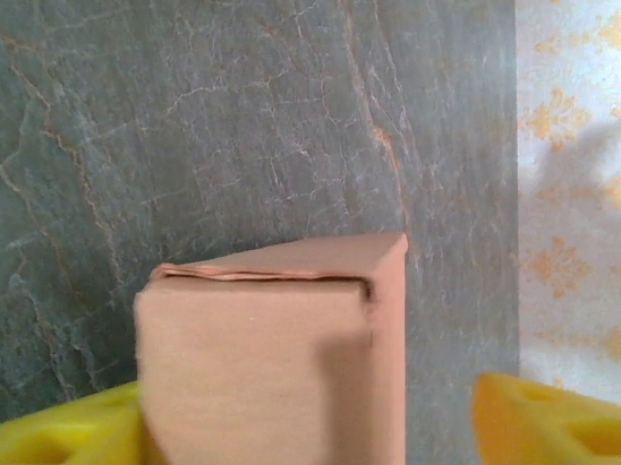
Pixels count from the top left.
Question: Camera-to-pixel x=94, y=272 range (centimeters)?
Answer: 11.4

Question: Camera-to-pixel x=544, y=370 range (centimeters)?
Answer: 44.3

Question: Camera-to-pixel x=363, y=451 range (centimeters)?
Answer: 6.9

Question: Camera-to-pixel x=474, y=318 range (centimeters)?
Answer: 34.0

